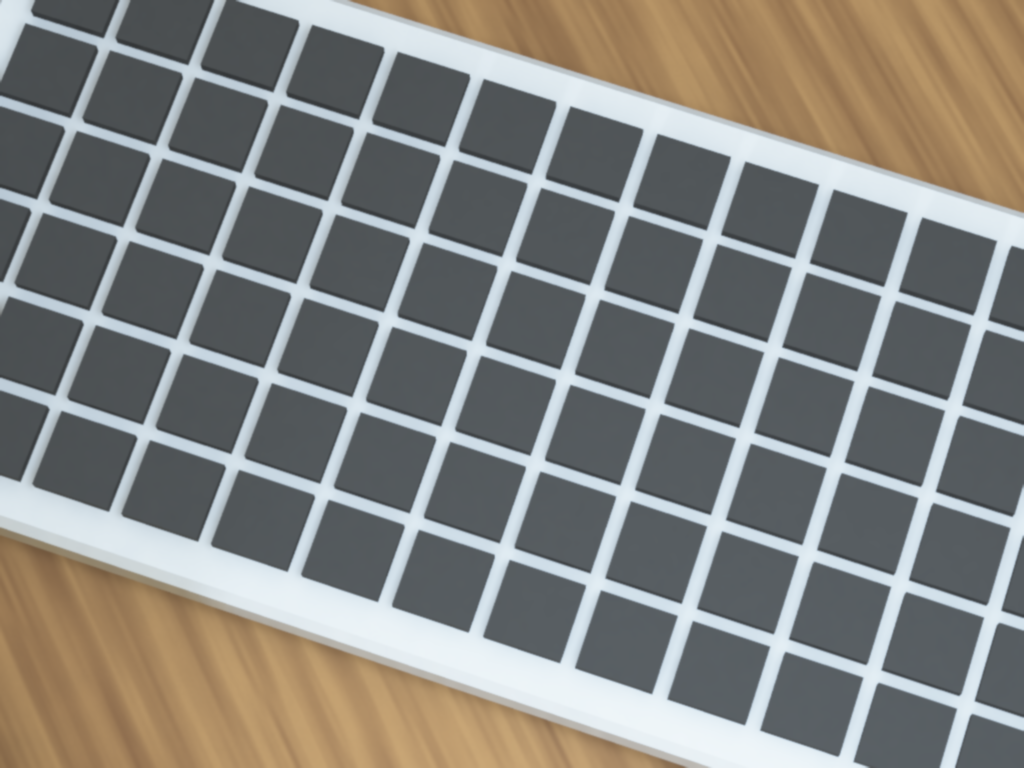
Prompt: distance from camera to the keyboard near <515, 380>?
Response: 53.4 cm

Prompt: Along the viewing direction, how far away is the surface at <439, 363>?
Response: 53.5 cm

Prompt: Let me know the depth of the surface at <377, 482>.
Response: 52.9 cm

Prompt: Where along the depth axis is the surface at <79, 144>, counting from the camera?
Response: 54.9 cm

Prompt: Give the depth of the surface at <575, 253> relative to the camera.
Response: 54.2 cm

Prompt: The surface at <272, 690> — depth?
Response: 53.4 cm

Prompt: The keyboard near <515, 380> is how far from the surface at <272, 690>?
Response: 7.9 cm

Prompt: camera to the surface at <279, 107> distance pls
Response: 55.4 cm

